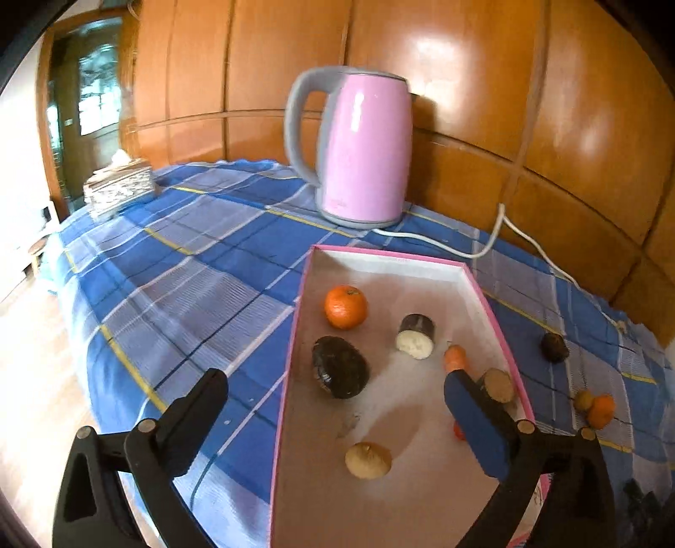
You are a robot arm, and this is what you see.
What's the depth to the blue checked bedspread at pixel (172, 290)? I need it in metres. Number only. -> 0.255
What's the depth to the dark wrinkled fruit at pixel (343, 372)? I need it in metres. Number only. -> 0.170
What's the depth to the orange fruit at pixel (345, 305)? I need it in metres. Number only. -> 0.217
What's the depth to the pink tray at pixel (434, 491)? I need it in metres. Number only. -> 0.130
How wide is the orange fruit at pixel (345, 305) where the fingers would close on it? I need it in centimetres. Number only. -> 3.7
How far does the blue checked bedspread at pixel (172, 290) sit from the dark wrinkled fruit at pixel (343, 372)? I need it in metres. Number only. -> 0.217
